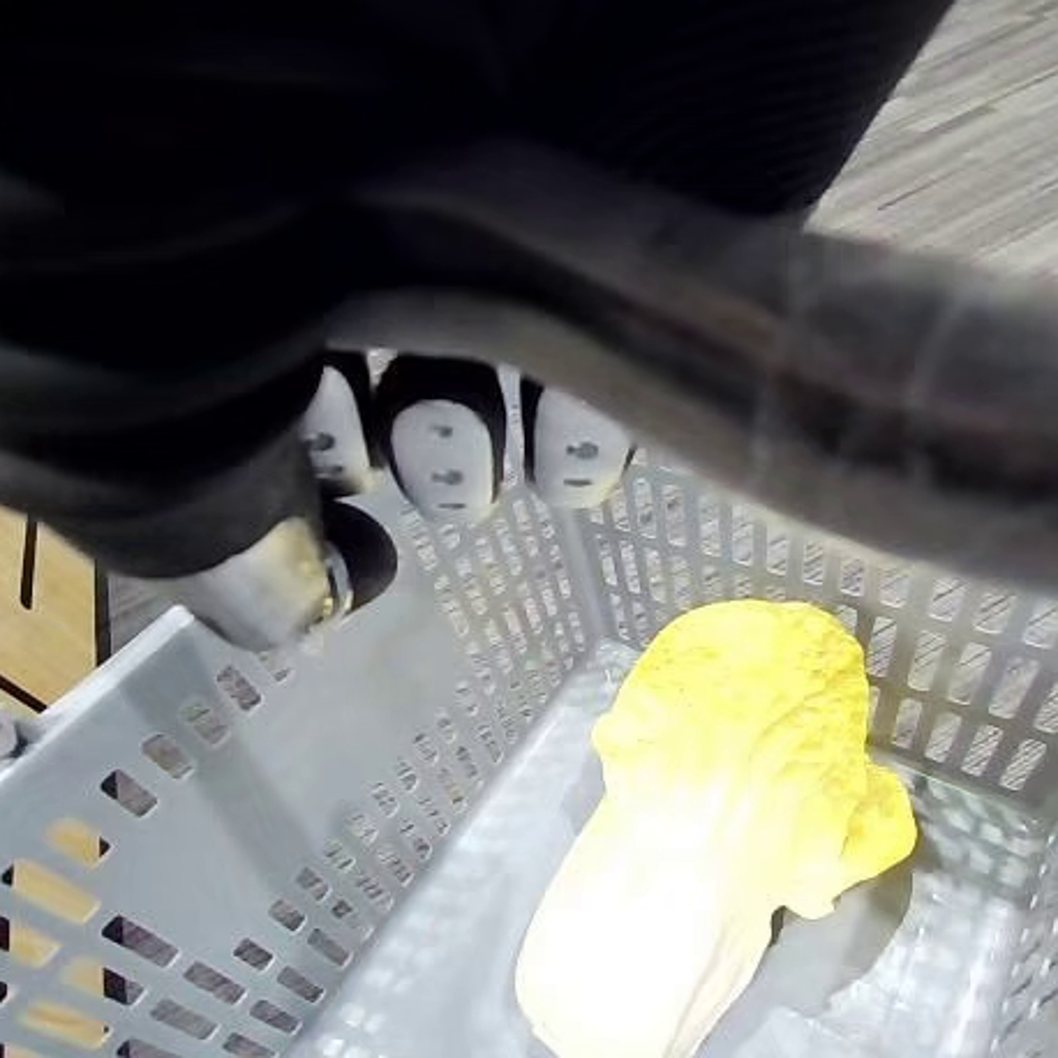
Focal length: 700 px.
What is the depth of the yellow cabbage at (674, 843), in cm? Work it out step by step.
Actual size: about 16.9 cm
Edge pixels: (516, 988), (866, 669)
Size in pixels = sqrt((866 - 516)^2 + (988 - 669)^2) = 474 px
Distance from the camera = focal length * actual size / size in pixels = 700 * 16.9 / 474 = 25.0 cm
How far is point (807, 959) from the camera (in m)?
0.271
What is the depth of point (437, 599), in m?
0.272
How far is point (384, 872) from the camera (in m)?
0.293
